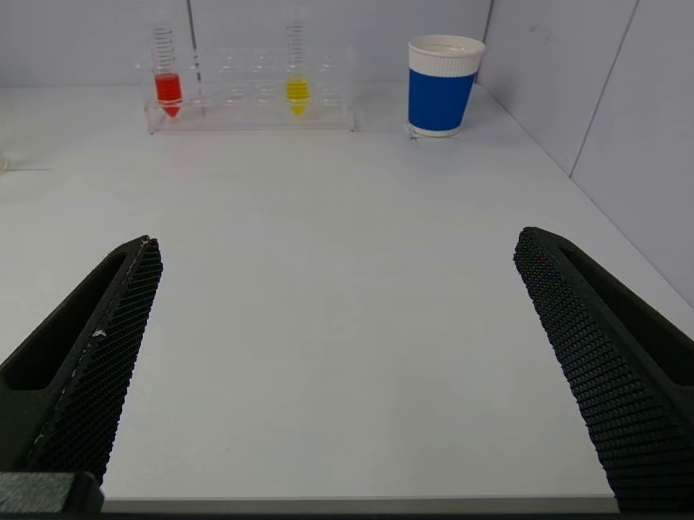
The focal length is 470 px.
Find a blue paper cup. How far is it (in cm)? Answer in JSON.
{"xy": [444, 56], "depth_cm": 45.5}
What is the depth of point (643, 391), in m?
0.076
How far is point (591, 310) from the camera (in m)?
0.092
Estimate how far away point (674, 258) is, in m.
0.319
